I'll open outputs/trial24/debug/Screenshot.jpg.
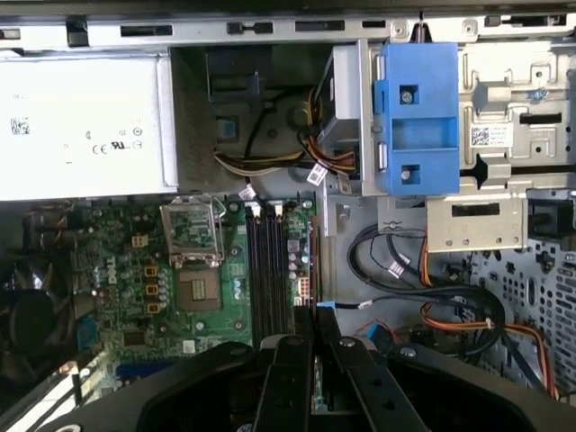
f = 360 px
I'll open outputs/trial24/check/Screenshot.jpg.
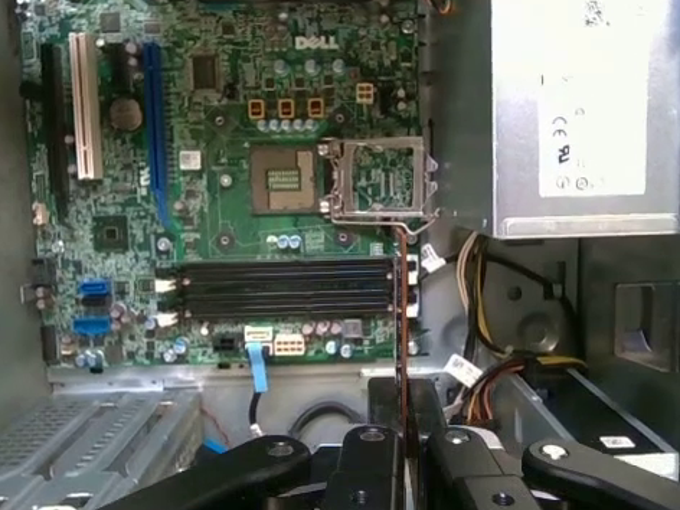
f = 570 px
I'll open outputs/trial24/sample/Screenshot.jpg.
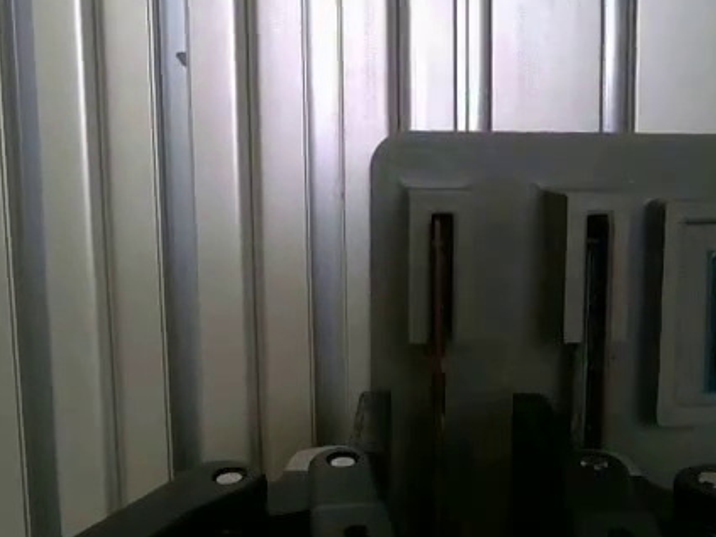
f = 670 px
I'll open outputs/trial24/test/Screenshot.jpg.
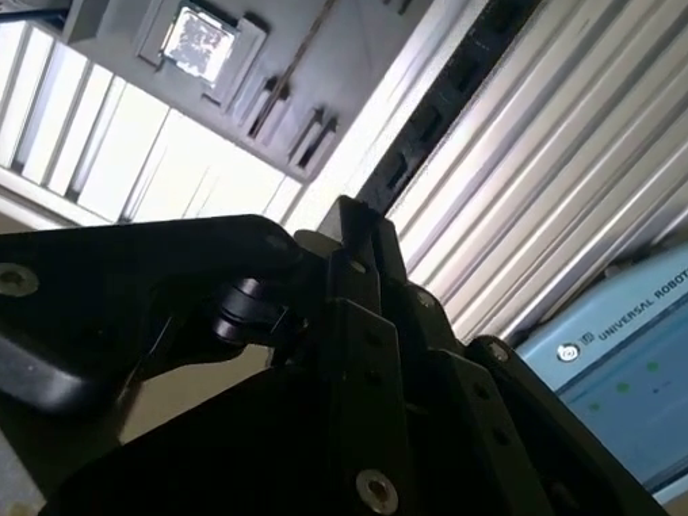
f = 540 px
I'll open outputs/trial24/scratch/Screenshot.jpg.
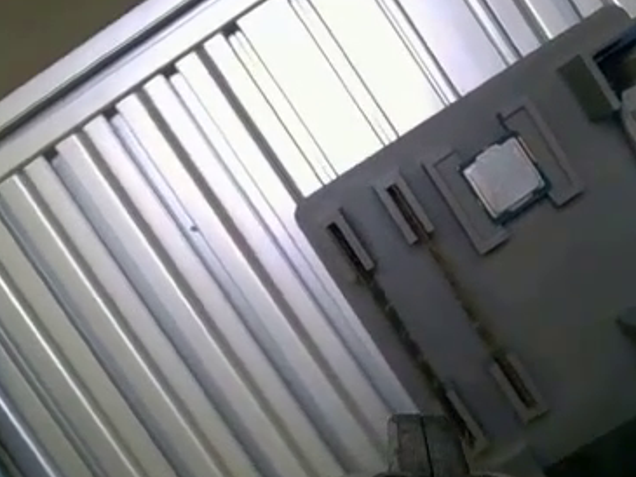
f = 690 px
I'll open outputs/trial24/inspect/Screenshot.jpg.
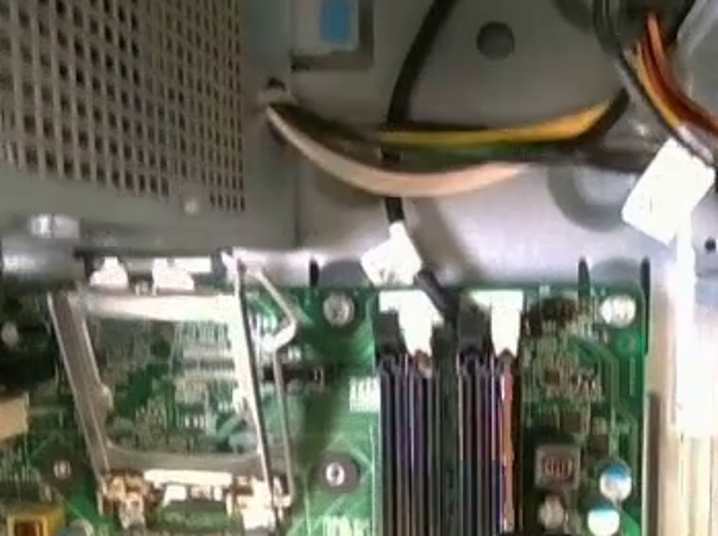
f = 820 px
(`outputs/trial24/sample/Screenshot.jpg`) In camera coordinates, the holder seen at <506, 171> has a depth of 167 mm.
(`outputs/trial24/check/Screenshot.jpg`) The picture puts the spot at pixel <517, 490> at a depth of 92 mm.
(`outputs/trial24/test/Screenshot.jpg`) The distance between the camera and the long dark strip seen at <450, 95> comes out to 140 mm.
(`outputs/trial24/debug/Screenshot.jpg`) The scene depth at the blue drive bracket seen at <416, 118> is 194 mm.
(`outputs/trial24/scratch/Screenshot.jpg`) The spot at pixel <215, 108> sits 378 mm from the camera.
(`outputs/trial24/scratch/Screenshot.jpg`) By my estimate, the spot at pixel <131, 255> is 385 mm from the camera.
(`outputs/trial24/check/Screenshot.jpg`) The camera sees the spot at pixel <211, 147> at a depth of 358 mm.
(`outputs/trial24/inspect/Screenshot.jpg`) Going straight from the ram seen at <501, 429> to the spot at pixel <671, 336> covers 53 mm.
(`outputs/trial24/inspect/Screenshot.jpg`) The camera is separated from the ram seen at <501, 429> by 196 mm.
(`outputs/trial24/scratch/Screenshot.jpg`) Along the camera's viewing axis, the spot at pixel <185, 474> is 388 mm out.
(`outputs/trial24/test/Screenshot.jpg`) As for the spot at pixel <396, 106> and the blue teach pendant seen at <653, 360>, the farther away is the blue teach pendant seen at <653, 360>.
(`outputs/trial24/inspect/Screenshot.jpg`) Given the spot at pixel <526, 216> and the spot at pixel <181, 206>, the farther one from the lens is the spot at pixel <526, 216>.
